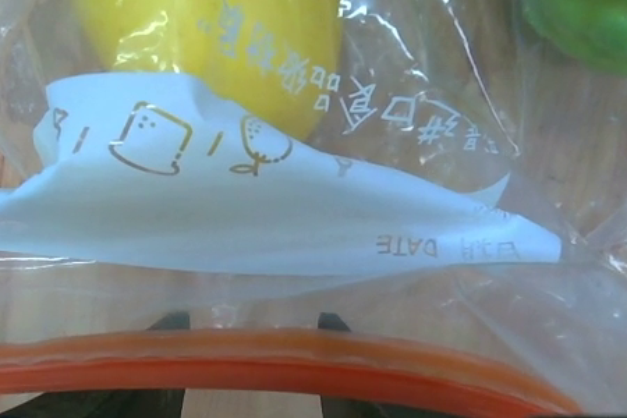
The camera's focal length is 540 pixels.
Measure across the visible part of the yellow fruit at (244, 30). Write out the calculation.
Actual size ≈ 6.1 cm
Endpoints: (85, 30), (340, 30)
Size in pixels = 340 - 85 = 255 px
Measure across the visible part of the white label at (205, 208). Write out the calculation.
Actual size ≈ 3.4 cm
Endpoints: (200, 270), (215, 96)
Size in pixels = √((215 - 200)² + (270 - 96)²) = 175 px
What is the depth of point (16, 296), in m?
0.178
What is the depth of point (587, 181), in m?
0.188
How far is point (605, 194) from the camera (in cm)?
18.9
